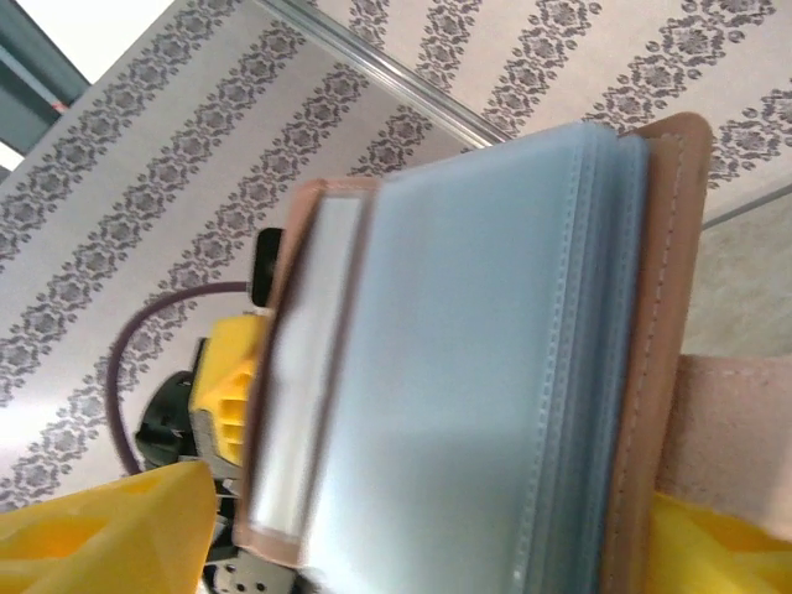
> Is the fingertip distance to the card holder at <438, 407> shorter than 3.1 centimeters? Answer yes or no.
Yes
